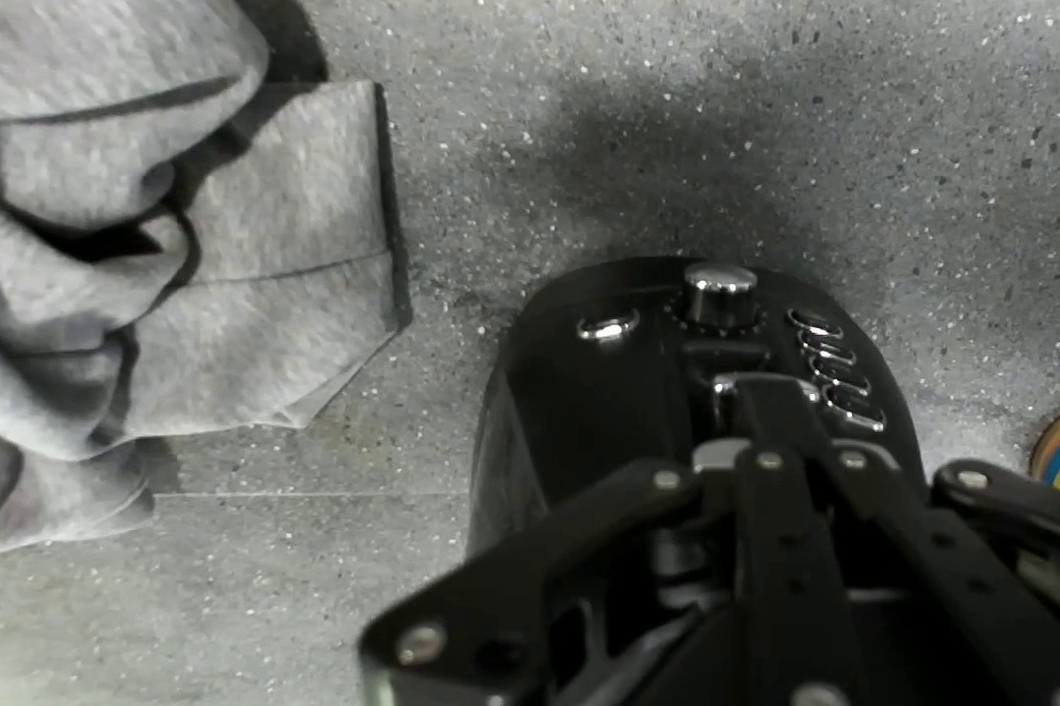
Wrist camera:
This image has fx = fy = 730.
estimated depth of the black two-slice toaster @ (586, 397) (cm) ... 21.2
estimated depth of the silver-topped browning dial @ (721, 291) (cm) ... 22.9
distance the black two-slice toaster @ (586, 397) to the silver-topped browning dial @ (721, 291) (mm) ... 54
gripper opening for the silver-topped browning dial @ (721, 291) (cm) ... 2.2
